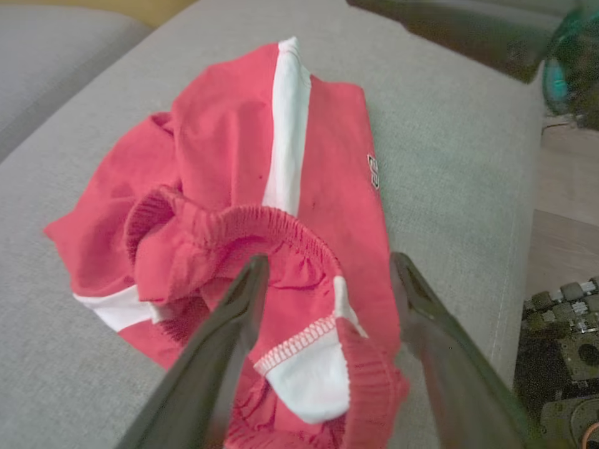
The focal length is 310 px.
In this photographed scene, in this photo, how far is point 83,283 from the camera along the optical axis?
17.5cm

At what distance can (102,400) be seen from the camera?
17.3 centimetres

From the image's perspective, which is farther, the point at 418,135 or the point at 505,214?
the point at 418,135

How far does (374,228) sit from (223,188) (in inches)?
3.84

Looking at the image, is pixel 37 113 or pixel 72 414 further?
pixel 37 113

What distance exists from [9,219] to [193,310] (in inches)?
8.77

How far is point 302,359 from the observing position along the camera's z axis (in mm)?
126

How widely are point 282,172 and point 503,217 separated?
6.29 inches

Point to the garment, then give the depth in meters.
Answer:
(253,155), 0.199 meters

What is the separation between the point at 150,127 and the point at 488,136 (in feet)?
0.844

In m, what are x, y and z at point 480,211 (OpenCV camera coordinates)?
(0.132, -0.010, 0.210)

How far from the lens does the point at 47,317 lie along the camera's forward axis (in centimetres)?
20.6

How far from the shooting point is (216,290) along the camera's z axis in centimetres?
15.4

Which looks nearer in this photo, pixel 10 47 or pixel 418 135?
pixel 418 135

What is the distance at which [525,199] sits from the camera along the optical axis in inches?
8.34

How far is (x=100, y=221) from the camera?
18.4 centimetres

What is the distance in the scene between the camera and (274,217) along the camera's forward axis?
0.149 metres

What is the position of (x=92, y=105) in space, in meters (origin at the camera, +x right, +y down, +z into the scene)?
(-0.221, -0.127, 0.345)
